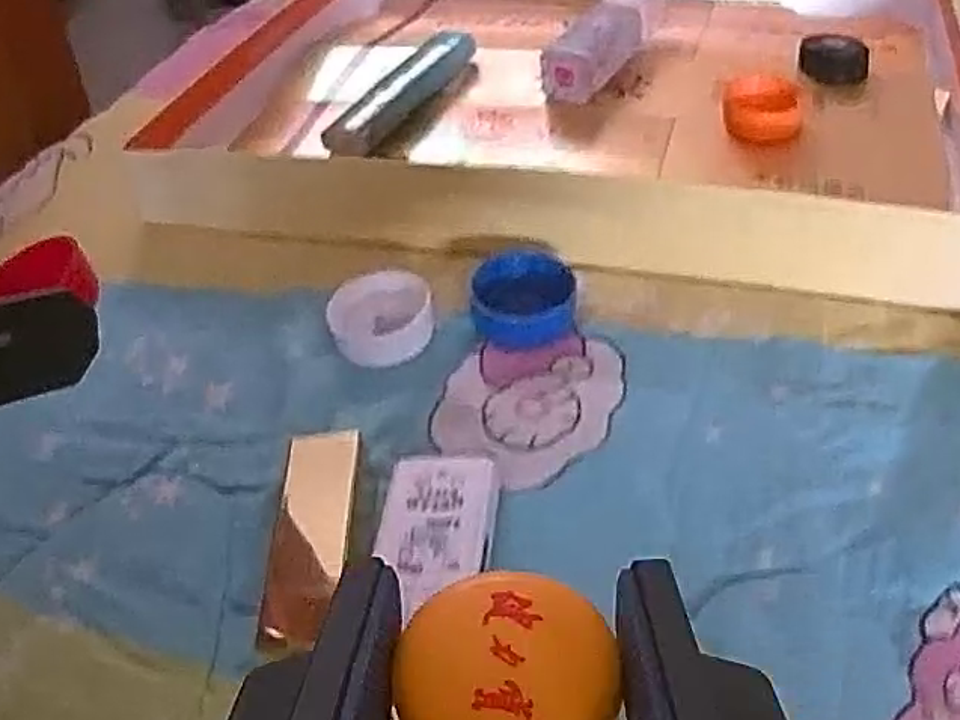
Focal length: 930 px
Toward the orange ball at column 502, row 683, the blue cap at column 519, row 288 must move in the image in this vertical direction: down.
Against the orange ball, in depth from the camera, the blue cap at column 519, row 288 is farther.
